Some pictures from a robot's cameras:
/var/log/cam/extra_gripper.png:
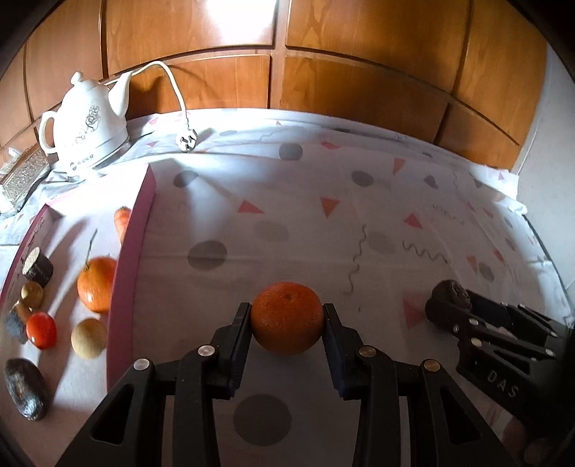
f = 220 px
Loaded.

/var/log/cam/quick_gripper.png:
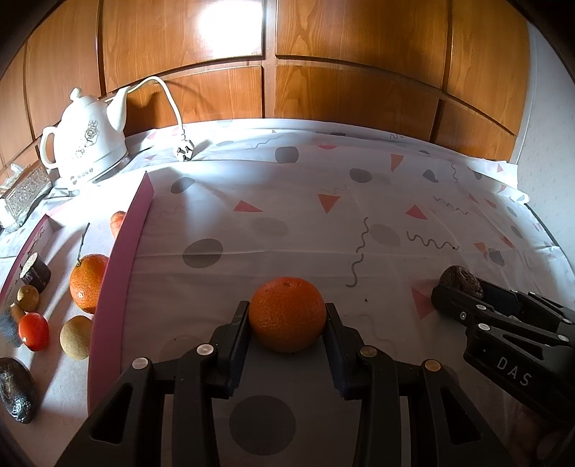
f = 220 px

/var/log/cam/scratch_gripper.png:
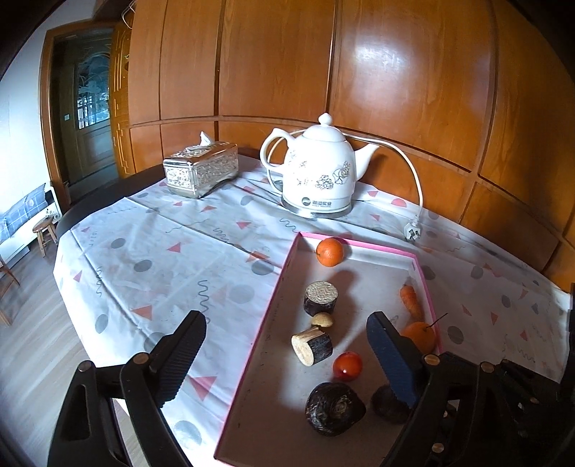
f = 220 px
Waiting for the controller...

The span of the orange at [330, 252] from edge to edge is 41 millimeters.
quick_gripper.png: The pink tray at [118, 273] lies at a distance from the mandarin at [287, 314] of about 111 millimeters.
